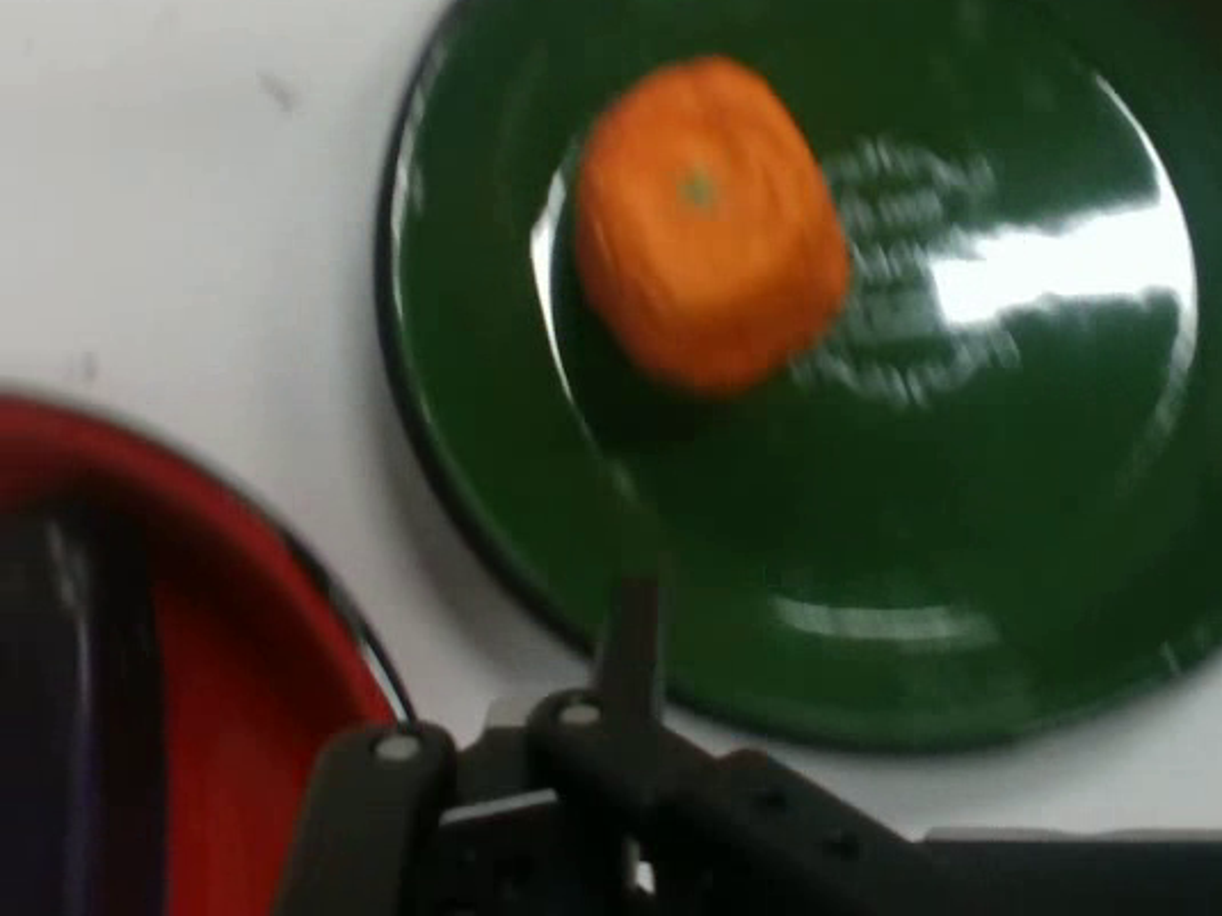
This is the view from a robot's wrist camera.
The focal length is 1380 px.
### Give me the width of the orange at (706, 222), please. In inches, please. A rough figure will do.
2 inches.

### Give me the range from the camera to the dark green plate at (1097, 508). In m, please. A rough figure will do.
0.31 metres.

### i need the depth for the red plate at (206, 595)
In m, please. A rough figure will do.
0.29 metres.

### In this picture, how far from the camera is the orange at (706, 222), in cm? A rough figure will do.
29 centimetres.

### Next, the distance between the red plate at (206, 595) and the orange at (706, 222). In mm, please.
131 millimetres.

